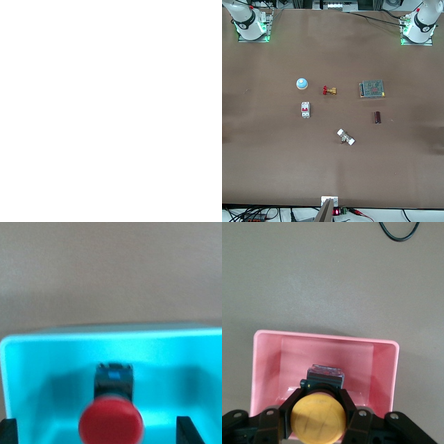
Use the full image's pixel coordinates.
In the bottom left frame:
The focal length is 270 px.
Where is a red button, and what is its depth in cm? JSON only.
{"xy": [111, 429], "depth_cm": 15.4}
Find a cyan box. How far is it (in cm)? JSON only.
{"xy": [23, 382], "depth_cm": 18.2}
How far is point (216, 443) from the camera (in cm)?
19.5
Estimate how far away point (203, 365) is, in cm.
22.0
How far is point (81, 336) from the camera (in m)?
0.162
